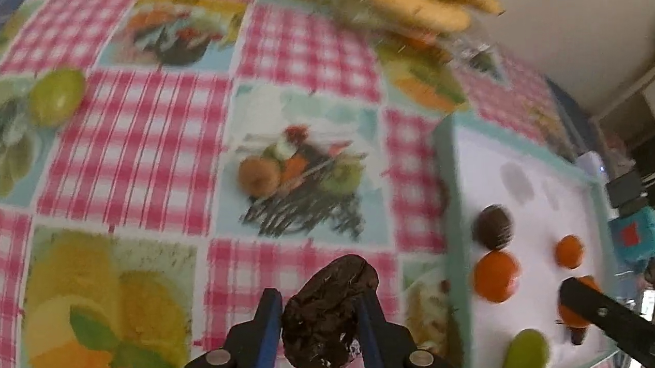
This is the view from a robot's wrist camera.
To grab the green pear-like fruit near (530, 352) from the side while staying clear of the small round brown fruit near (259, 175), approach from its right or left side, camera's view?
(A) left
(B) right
B
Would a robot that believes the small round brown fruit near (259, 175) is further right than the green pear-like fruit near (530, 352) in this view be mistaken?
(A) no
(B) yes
B
